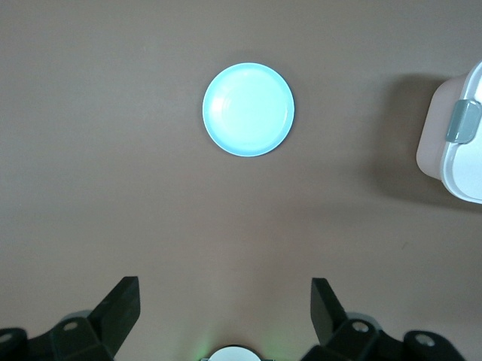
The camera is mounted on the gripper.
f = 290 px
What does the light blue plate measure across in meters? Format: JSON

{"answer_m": 0.185}

